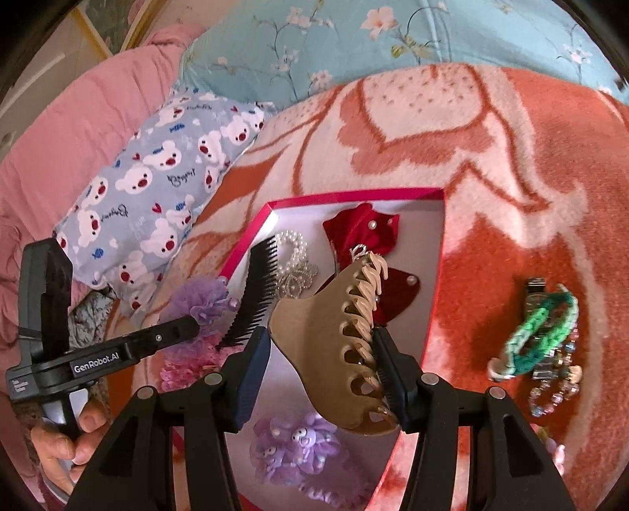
How far away from the viewer does pixel (x=283, y=273) sit? [cm] Answer in JSON.
=> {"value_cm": 22.8}
For this photo, is pixel (x=519, y=181) or pixel (x=253, y=187) closer to the camera? Answer in JSON.
=> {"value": "pixel (x=519, y=181)"}
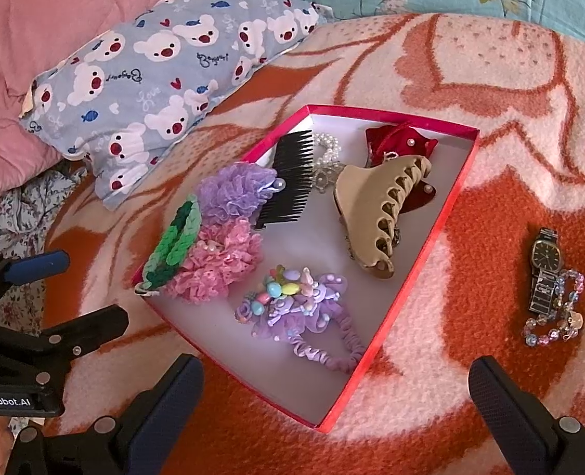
How far away from the viewer does pixel (x=455, y=66) sit? [cm] Answer in JSON.
=> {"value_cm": 35.6}
For this photo, is pixel (x=217, y=142) or pixel (x=478, y=456) closer to the camera? Answer in JSON.
=> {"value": "pixel (x=478, y=456)"}
